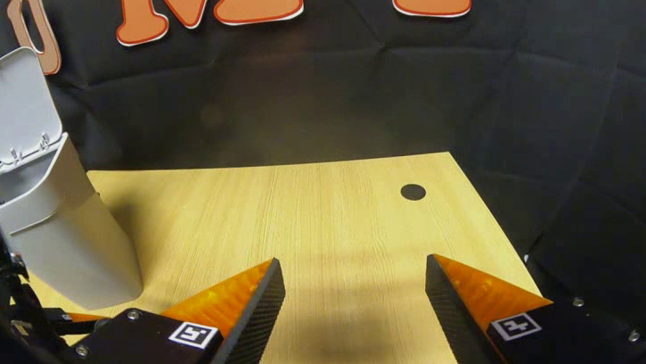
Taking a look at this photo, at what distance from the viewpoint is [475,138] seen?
0.61 meters

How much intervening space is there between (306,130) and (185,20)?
1.131 ft

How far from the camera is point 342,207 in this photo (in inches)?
21.93

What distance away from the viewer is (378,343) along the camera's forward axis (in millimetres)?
342

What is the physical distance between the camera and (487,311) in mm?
89

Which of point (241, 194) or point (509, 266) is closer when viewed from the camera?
point (509, 266)

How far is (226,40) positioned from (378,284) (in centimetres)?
51.5

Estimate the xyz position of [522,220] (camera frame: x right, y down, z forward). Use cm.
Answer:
(65.9, 17.7, 78.3)

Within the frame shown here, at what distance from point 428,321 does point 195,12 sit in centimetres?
65.6

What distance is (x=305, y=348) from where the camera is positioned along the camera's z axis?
1.136 ft

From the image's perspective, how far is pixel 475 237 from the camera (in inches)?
17.98

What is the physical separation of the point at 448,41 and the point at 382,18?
0.440 ft

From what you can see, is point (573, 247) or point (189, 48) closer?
point (189, 48)

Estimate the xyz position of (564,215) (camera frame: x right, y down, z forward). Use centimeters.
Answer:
(70.5, 15.1, 62.0)

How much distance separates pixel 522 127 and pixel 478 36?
0.31 meters

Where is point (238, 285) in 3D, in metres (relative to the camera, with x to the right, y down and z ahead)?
(-0.042, 0.060, 0.131)

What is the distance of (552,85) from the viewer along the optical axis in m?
0.47

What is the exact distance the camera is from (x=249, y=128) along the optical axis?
1.870ft

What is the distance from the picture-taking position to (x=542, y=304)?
82mm

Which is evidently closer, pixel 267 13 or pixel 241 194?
pixel 267 13

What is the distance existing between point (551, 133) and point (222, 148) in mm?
828
